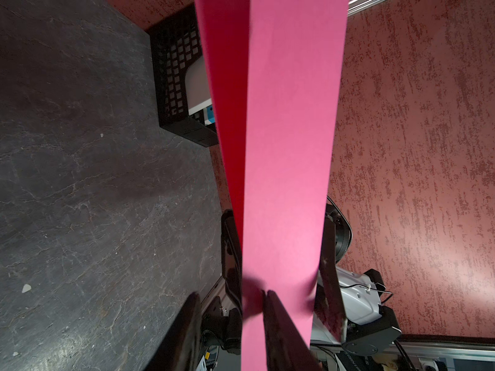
What is the distance between the camera and the pink sheet at 297,32 in centimeters? Return JSON.
Answer: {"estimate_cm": 5.7}
Which horizontal and vertical shift centers the end effector on the pink sheet at 297,32 in centimeters? Return JSON. Positive means left and up.
Answer: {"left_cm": -1.8, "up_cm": 9.7}
